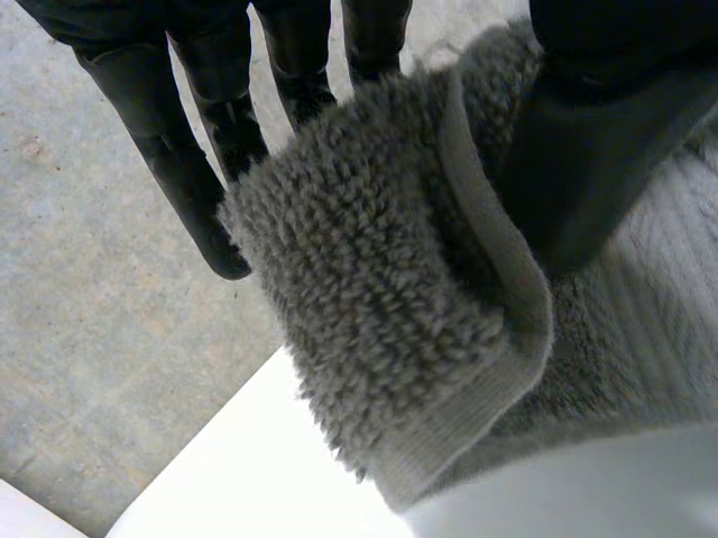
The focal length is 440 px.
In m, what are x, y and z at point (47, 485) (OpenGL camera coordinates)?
(-0.405, -0.277, -0.566)

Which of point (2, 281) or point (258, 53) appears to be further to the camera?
point (258, 53)

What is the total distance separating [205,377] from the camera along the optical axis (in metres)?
0.619

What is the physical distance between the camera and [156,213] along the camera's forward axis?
23.34 inches

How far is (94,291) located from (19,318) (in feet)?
0.298

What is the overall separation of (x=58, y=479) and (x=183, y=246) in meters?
0.344

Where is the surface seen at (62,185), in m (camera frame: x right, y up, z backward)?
(-0.381, 0.112, -0.559)

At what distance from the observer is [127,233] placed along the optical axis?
583 millimetres

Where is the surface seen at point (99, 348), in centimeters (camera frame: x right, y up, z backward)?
(-34.5, -10.0, -57.8)

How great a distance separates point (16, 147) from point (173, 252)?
0.731ft

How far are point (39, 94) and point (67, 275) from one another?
0.229 metres

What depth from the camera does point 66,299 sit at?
22.22 inches

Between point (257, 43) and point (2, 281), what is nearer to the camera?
point (2, 281)

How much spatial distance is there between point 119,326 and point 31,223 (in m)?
0.167

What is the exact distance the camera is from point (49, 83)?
1.807 feet

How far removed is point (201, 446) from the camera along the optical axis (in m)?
0.556

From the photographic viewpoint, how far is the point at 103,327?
1.898 feet

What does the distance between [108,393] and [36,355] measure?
9.9cm

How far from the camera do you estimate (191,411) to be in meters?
0.616

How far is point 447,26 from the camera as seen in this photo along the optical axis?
2.339 feet
